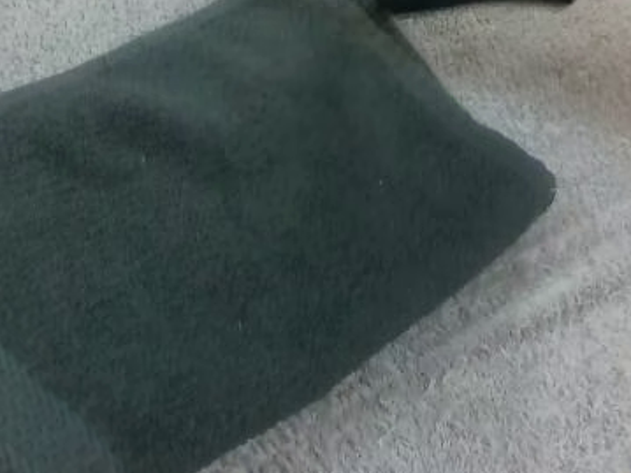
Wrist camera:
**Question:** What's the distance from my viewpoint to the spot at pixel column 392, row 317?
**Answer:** around 15.4 inches

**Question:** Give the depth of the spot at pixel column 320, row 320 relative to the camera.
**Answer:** around 14.9 inches

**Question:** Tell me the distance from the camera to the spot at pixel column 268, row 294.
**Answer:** around 14.8 inches

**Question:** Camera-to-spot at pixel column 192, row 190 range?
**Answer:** around 15.1 inches

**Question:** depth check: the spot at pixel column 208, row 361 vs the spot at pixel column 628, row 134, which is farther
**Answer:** the spot at pixel column 628, row 134

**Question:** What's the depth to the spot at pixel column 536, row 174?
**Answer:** around 17.9 inches

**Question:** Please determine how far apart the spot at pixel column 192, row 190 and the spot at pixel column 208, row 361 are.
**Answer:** around 2.6 inches

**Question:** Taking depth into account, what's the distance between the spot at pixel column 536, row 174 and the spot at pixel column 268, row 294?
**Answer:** around 5.7 inches

